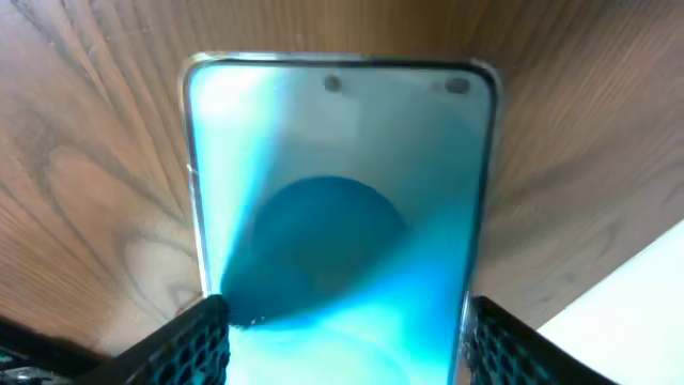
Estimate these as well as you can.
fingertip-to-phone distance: 4.9 cm
